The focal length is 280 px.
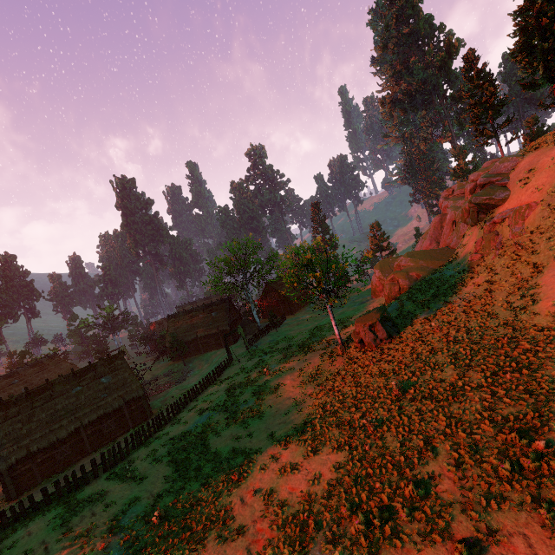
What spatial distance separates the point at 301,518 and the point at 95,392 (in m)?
28.1

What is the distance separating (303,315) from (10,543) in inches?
1755

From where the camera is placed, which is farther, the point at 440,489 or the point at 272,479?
the point at 272,479

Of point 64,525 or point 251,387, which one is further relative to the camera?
point 251,387

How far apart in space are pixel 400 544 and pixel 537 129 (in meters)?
57.8

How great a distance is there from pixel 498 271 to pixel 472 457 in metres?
15.8

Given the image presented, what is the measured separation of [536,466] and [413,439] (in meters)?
4.26

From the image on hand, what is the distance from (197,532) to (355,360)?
1458 centimetres

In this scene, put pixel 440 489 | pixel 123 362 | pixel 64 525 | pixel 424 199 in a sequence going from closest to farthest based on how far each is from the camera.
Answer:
pixel 440 489
pixel 64 525
pixel 123 362
pixel 424 199

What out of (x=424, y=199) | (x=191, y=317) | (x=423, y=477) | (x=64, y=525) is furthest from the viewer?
(x=424, y=199)

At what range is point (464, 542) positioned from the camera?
26.2ft

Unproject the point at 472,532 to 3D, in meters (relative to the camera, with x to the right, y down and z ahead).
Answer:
(5.96, 7.82, 8.50)

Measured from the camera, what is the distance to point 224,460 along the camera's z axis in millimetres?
17750

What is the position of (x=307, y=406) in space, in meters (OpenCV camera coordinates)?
(2.13, 9.16, 19.73)

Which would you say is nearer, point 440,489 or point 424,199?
point 440,489

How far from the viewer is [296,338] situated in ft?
122

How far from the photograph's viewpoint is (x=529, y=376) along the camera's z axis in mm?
12039

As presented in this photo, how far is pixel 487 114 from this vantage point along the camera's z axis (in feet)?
120

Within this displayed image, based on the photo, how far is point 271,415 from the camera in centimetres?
2059

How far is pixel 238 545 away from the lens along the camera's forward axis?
11.8m

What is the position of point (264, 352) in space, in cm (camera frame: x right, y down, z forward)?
(-172, 960, 3553)

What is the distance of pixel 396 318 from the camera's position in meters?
24.9

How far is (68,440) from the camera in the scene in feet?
89.0
